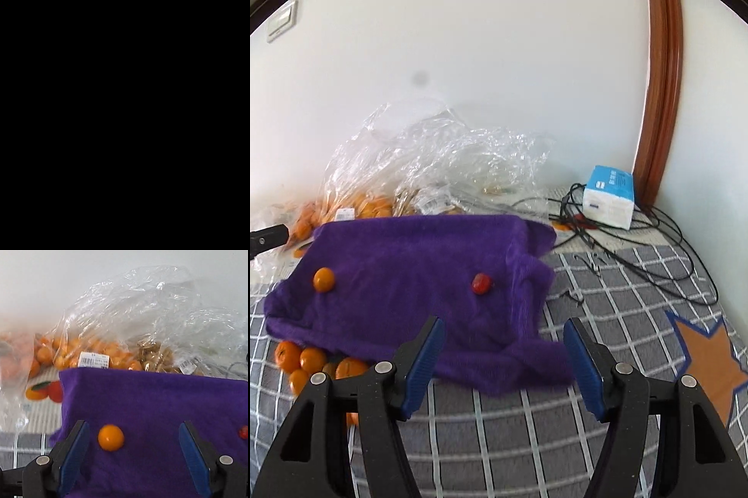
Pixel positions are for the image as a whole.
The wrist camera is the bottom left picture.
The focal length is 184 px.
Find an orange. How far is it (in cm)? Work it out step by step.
Location: (110, 437)
Edge pixels: (97, 437), (124, 437)
Apparent size = 124 - 97 = 27 px
Actual size ≈ 3.5 cm
Distance from the camera = focal length · actual size / apparent size = 184 · 3.5 / 27 = 23.9 cm
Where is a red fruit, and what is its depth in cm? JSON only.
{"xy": [244, 432], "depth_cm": 25.7}
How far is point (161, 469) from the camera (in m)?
0.22
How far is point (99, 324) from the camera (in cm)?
33.7
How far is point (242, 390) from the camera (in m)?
0.32
